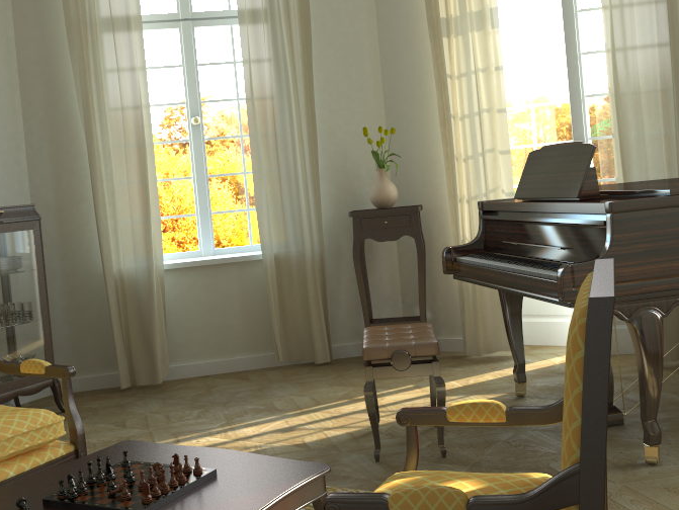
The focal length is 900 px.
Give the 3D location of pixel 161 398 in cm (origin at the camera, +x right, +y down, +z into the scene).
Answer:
(-120, 96, 607)

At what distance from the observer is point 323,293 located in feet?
22.1

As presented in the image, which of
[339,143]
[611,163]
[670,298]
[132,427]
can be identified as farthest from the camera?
[339,143]

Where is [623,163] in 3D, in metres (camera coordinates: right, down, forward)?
(1.79, -0.58, 5.73)

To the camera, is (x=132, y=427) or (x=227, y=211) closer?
(x=132, y=427)

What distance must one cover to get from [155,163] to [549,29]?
3001 millimetres

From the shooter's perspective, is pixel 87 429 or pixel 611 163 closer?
pixel 87 429

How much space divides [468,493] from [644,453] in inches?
90.2

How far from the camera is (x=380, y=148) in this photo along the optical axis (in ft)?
22.7

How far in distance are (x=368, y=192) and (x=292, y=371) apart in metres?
1.48

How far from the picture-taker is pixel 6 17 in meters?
6.20

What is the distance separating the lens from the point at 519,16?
6569mm

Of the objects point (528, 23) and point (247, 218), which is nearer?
point (528, 23)

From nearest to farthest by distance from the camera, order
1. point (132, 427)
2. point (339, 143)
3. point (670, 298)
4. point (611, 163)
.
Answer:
point (670, 298), point (132, 427), point (611, 163), point (339, 143)

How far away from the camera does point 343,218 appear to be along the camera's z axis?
687 centimetres

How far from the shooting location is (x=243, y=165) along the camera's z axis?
6986mm

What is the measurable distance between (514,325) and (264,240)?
206 centimetres

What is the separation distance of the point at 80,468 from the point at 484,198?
406 centimetres

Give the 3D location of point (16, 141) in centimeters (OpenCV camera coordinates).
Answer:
(-230, -81, 626)

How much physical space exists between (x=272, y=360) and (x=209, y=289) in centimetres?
72

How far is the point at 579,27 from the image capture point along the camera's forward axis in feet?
20.0

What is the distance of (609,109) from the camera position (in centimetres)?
611

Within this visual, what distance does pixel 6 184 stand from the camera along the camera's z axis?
6.18 meters
